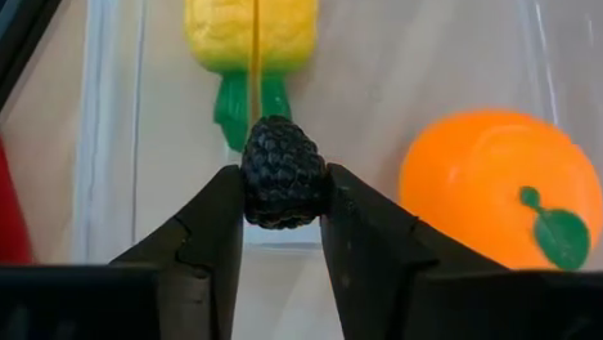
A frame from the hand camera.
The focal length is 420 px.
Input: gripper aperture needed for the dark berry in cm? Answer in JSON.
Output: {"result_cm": 2.0}
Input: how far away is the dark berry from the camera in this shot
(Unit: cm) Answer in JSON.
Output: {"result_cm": 9.5}
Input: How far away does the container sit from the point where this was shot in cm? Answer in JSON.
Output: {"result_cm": 17.8}
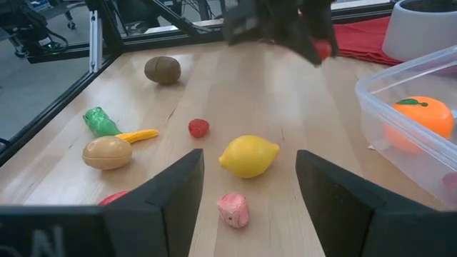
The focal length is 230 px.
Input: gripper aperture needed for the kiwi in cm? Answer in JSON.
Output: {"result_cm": 6.5}
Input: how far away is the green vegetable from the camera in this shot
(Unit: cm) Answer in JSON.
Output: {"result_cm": 32.8}
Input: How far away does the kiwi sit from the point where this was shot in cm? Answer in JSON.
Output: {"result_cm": 41.5}
